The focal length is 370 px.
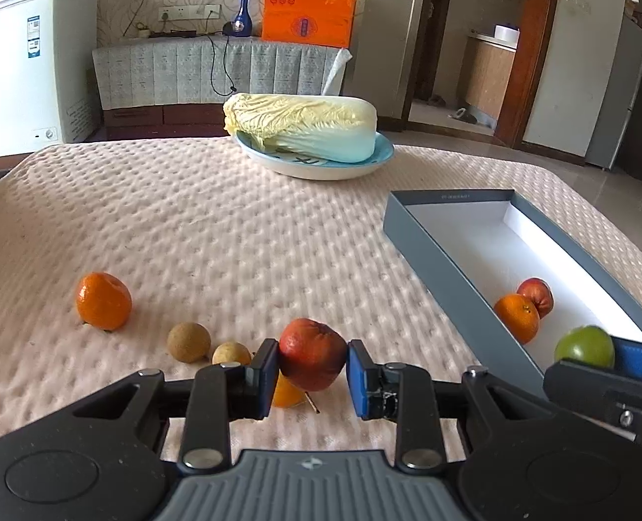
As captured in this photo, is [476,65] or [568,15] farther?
[476,65]

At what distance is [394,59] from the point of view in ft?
6.314

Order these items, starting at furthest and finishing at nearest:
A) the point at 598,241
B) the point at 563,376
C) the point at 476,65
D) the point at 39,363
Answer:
the point at 476,65 > the point at 598,241 > the point at 39,363 > the point at 563,376

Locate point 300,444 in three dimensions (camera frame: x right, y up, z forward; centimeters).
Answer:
(-1.1, -9.8, 18.0)

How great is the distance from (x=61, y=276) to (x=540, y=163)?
2893mm

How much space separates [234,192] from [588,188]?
281.7cm

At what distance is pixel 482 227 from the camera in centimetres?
38.3

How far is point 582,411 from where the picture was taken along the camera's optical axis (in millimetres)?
98

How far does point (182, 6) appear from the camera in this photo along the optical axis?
5.168 feet

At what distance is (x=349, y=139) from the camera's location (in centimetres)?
42.7

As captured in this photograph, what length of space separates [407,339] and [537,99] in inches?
108.51

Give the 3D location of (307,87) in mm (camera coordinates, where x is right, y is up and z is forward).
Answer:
(-62, 813, 1613)

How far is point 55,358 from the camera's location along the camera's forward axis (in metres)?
0.190

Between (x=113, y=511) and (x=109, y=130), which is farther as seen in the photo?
(x=109, y=130)

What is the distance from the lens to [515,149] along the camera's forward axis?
246.1 centimetres

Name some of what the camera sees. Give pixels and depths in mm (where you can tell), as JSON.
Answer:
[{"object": "orange fruit", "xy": [286, 393]}, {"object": "red apple", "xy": [313, 354], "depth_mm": 138}, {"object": "blue plate", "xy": [379, 162], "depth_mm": 427}, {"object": "white freezer", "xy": [12, 66]}, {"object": "box", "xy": [443, 249]}, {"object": "tangerine", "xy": [104, 301], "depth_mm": 205}]

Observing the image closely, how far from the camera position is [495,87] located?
265.2cm

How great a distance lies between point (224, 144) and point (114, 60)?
1439 millimetres
